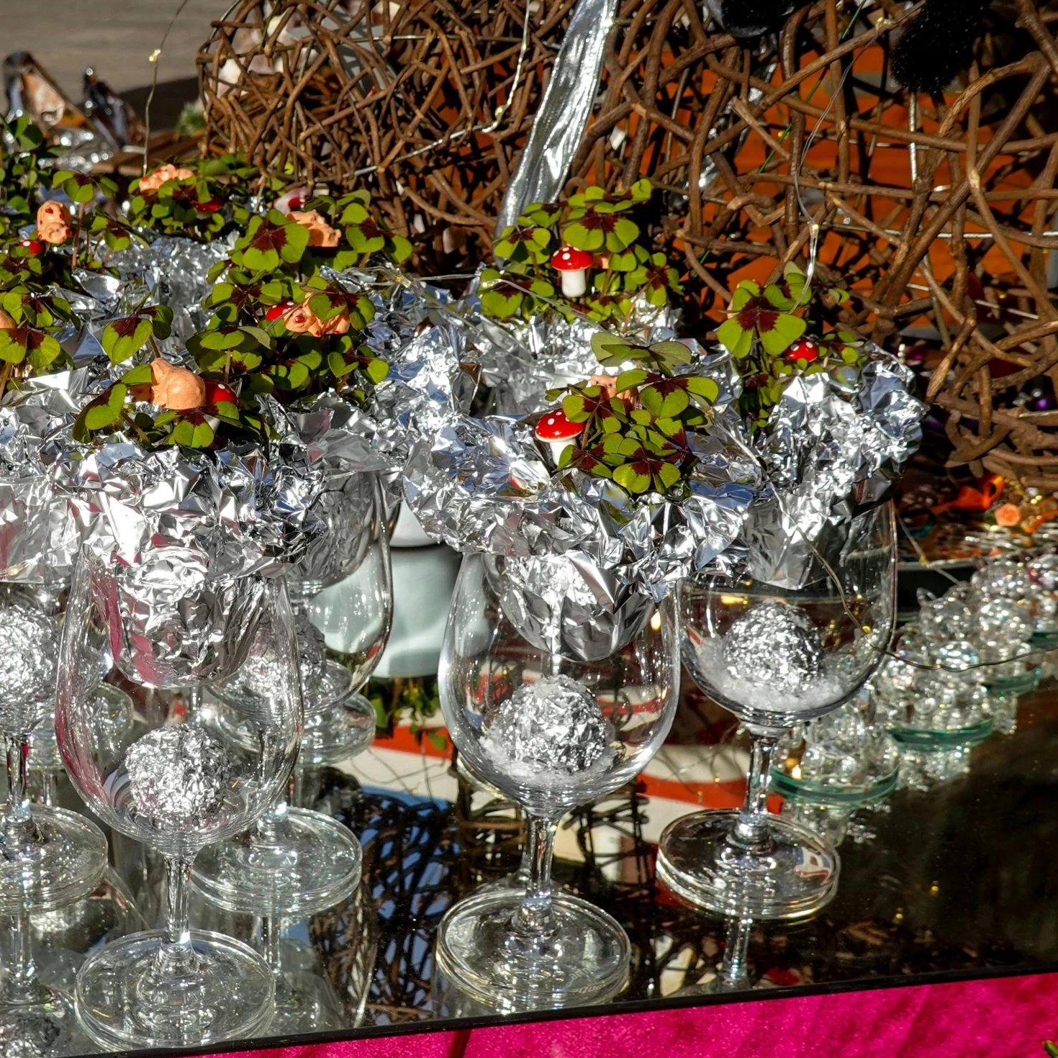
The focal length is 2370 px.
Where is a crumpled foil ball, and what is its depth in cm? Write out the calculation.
Pixel: (550, 731)
Opposite edges: (482, 733), (615, 731)
Apparent size = √((615 - 482)² + (733 - 731)²) = 133 px
Physical size ≈ 4.8 cm
Depth = focal length · physical size / apparent size = 2370 · 4.8 / 133 = 85.5 cm
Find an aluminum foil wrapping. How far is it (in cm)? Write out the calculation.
Pixel: (573, 527)
Opposite edges: (407, 499), (726, 554)
Apparent size = √((726 - 407)² + (554 - 499)²) = 324 px
Physical size ≈ 11.3 cm
Depth = focal length · physical size / apparent size = 2370 · 11.3 / 324 = 82.7 cm
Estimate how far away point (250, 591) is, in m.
0.831
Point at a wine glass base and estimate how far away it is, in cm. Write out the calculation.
Pixel: (174, 991)
Opposite edges: (75, 995), (273, 987)
Apparent size = √((273 - 75)² + (995 - 987)²) = 198 px
Physical size ≈ 7.2 cm
Depth = focal length · physical size / apparent size = 2370 · 7.2 / 198 = 86.2 cm
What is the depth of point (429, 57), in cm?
114.4
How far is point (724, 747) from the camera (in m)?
1.034
